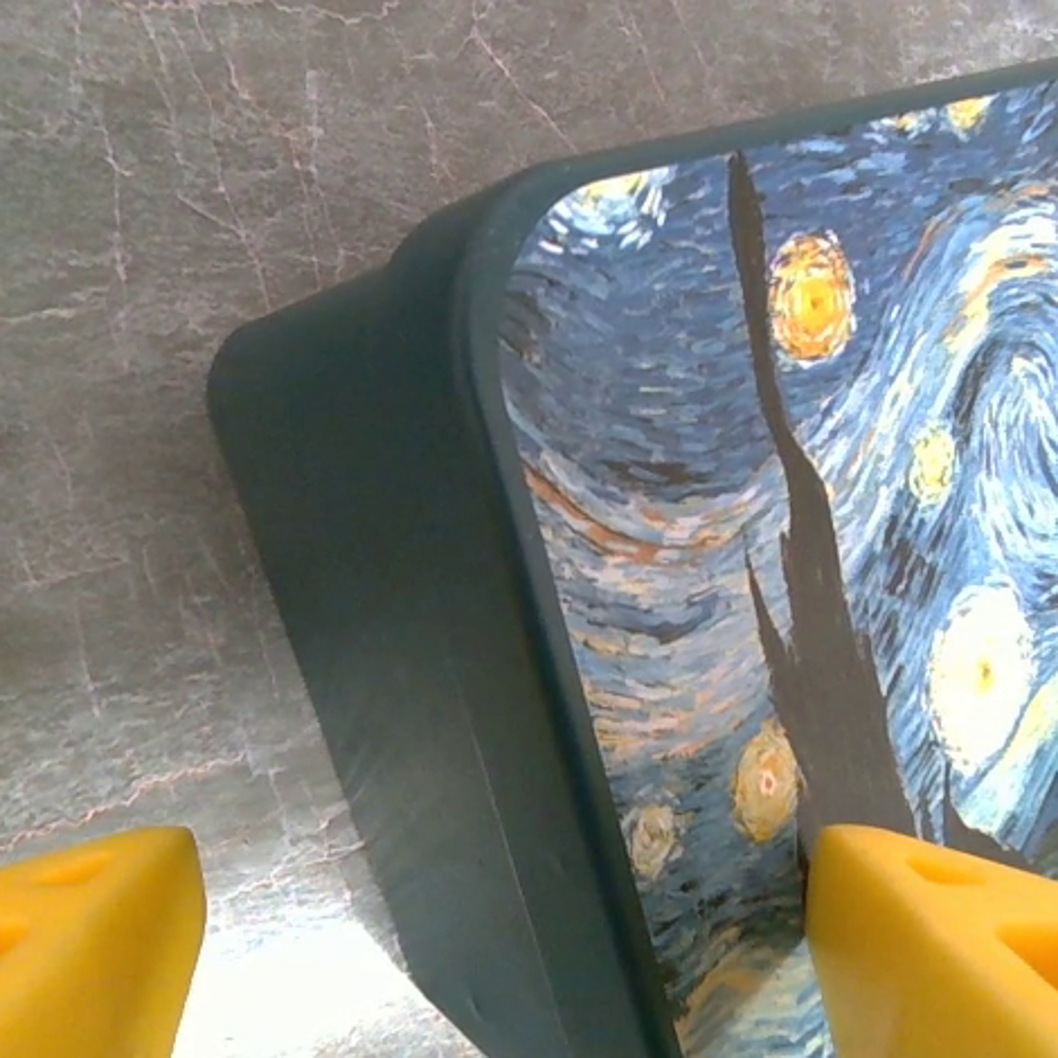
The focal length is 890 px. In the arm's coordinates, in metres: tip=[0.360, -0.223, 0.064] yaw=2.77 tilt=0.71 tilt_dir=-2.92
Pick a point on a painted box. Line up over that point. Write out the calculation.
Painted box: at (433, 676)
Where the gripper would land: (500, 870)
Offset right in the image ≈ -0.006 m
Offset up in the image ≈ 0.021 m
Image right, in the arm's axes = (cos(yaw), sin(yaw)) = (cos(2.77), sin(2.77)) = (-0.932, 0.363)
Image up, in the arm's axes = (-sin(yaw), cos(yaw)) = (-0.363, -0.932)
Move = offset right × image right + offset up × image up = -0.006 × (-0.932, 0.363) + 0.021 × (-0.363, -0.932) = (-0.002, -0.022) m
Goal = tip + move = (0.360, -0.223) + (-0.002, -0.022) = (0.358, -0.245) m
Distance to move = √((-0.002)² + (-0.022)²) = 0.022 m
Lined up before moving (within 0.02 m)? 0.022 ≥ 0.02, so no
